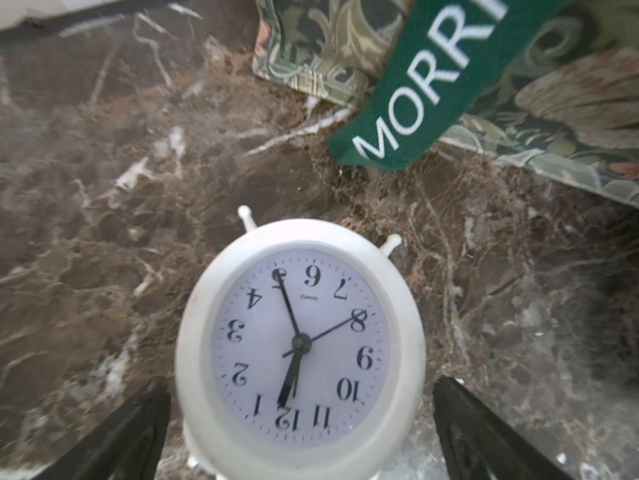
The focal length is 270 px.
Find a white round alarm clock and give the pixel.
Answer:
(300, 353)

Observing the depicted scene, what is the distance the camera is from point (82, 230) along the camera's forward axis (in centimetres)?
12.8

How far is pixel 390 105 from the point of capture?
0.125m

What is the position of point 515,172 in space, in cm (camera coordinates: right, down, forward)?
(10.9, -3.5, 15.8)

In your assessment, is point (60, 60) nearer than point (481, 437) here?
No

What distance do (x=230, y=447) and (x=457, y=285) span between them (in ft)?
0.401

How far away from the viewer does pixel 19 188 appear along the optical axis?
0.420ft

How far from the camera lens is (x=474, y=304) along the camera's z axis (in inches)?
5.57

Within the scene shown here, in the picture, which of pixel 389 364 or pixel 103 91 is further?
pixel 103 91

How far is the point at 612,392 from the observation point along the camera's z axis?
14.1 centimetres

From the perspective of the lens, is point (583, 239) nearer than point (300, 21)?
No

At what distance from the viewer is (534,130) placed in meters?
0.140

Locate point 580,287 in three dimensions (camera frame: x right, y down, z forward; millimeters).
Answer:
(135, 23, 149)

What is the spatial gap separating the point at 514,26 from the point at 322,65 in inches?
3.57

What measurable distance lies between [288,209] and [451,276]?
90 millimetres

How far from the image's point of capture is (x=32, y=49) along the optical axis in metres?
0.142

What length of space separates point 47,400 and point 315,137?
0.175 meters

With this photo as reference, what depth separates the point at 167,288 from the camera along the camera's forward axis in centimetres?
12.7
